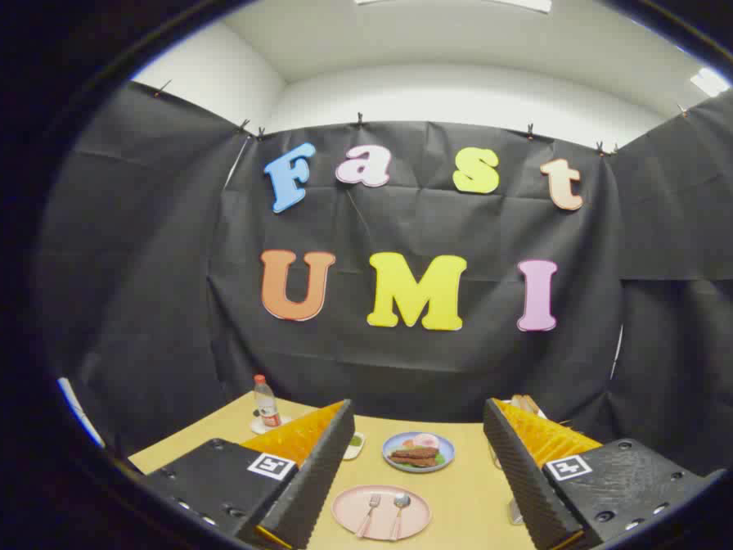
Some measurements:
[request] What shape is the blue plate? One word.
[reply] Round
[request] am i right that the small bottle @ (266, 403) is further from camera than the point at (474, 180)
Answer in JSON.
[reply] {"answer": false}
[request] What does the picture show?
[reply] A gripper's two jaws reach over a wooden-coloured table with plates, food, cutlery and a bottle, in front of a black curtain with colourful letters.
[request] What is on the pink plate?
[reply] A fork and a spoon
